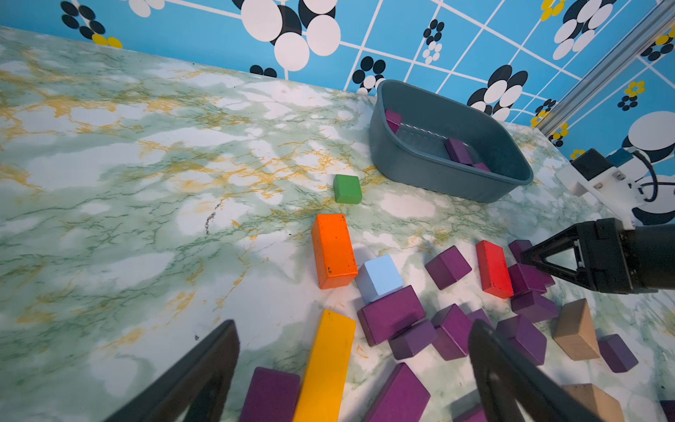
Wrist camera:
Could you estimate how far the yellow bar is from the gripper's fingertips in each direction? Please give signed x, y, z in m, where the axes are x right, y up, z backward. (-0.014, -0.066, -0.079)
